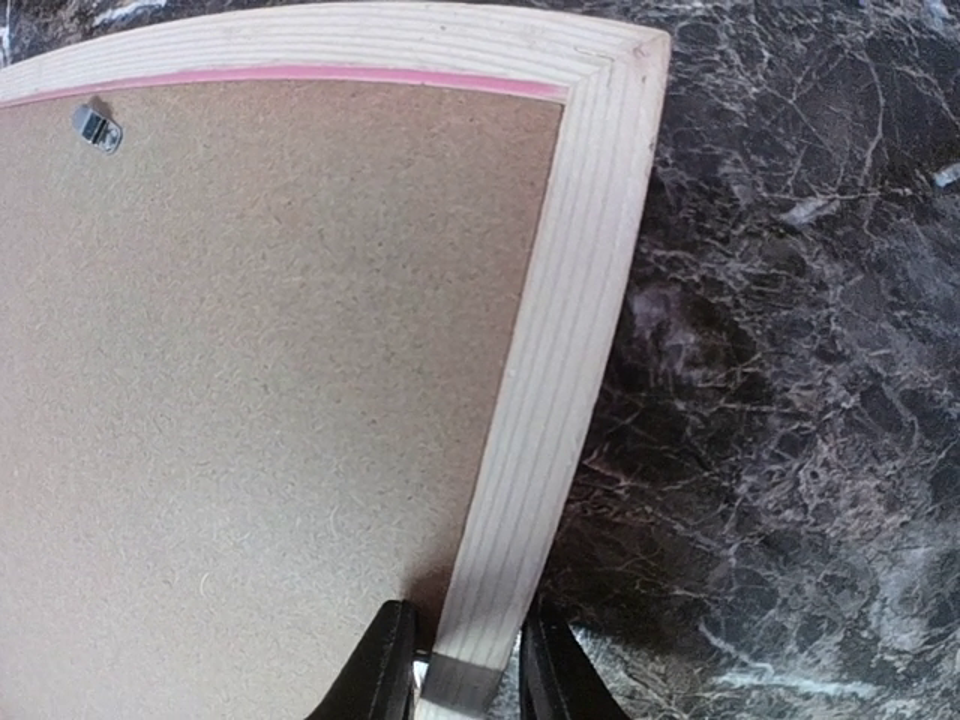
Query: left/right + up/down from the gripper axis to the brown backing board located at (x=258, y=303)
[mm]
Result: left 44 / up 55
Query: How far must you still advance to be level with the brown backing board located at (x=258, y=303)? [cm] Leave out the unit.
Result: 3.4
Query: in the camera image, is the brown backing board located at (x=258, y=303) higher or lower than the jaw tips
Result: Higher
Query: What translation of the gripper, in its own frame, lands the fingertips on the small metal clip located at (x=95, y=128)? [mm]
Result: left 102 / up 99 / forward 60
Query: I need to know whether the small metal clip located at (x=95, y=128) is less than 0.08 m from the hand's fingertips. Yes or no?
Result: No
